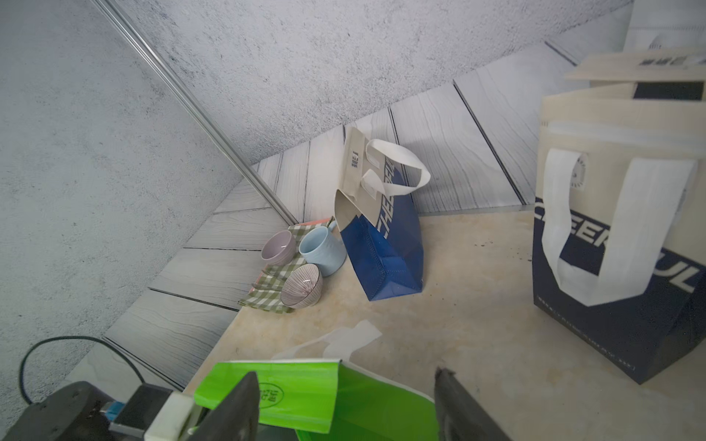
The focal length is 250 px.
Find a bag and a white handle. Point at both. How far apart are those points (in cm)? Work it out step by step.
Bag: pixel (373, 208), depth ≈ 37.9 cm
White handle: pixel (395, 152), depth ≈ 40.3 cm
Gap in the image plane ≈ 9.7 cm
Depth gap = 40.3 − 37.9 = 2.4 cm
Distance = √(gap in the image plane² + depth gap²) = √(9.7² + 2.4²) = 10.0 cm
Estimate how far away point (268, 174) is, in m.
0.798
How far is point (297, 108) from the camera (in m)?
0.577
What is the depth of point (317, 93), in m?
0.528
